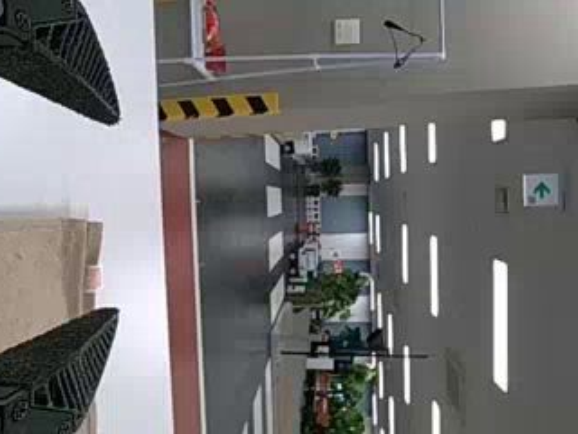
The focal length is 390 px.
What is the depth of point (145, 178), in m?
0.531
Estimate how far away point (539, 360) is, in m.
3.122
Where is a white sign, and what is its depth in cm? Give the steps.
Pixel: (540, 185)
Endpoints: (541, 174), (541, 205)
Apparent size = 205 − 174 = 31 px
True size ≈ 21.4 cm
Distance from the camera = focal length × true size / apparent size = 390 × 21.4 / 31 = 269.2 cm
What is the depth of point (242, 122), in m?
2.348
